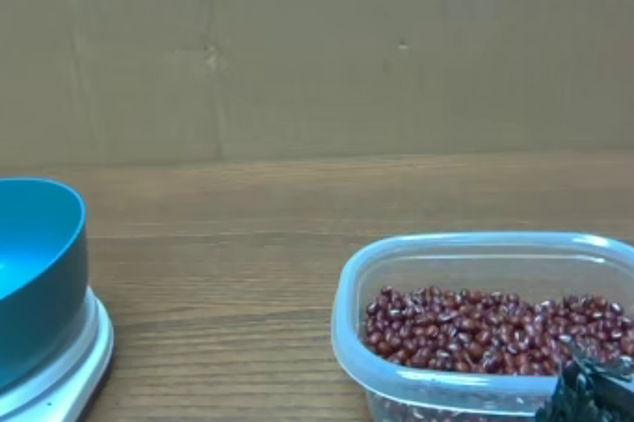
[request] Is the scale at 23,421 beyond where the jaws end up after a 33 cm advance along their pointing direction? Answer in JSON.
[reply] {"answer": false}
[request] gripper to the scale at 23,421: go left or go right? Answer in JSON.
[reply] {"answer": "left"}
